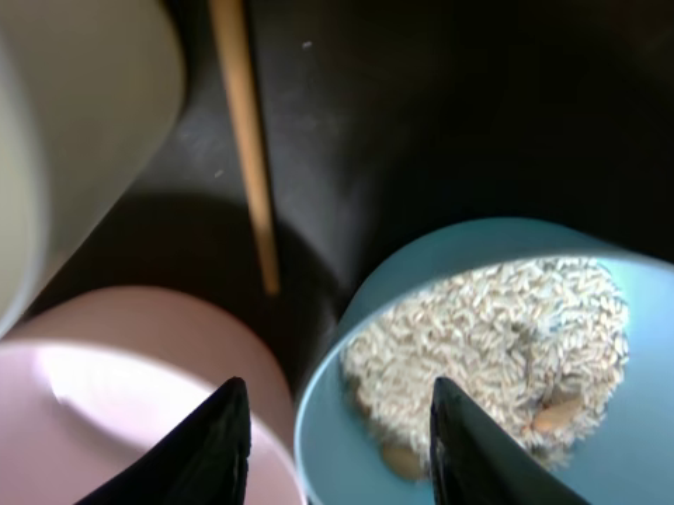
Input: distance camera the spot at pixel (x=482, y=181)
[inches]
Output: 5.3 inches.
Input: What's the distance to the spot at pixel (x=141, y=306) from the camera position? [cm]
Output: 13.9 centimetres.
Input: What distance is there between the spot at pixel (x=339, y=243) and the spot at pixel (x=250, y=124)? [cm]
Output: 4.5 centimetres.
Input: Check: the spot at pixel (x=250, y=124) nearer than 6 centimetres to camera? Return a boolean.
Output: False
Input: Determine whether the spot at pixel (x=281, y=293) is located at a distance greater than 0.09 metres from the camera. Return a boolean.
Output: True
